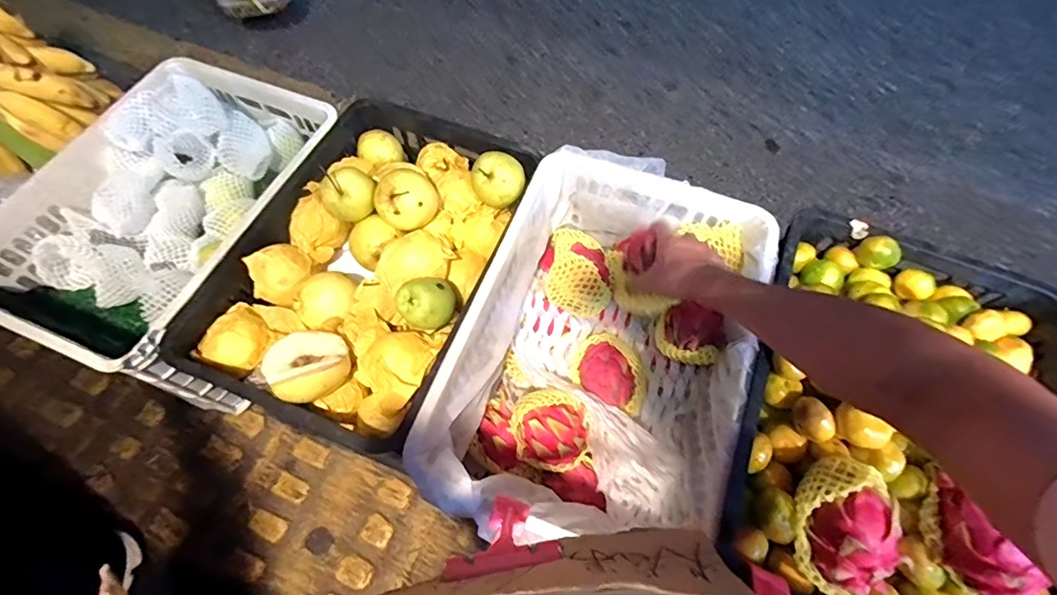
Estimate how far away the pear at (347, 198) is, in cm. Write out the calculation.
Endpoints: (347, 166), (347, 223)
Real size ≈ 8.0 cm
Size in the image = 223 - 166 = 57 px
Focal length ≈ 480 px
Distance from the camera = focal length * real size / size in the image = 480 * 8.0 / 57 = 67.4 cm
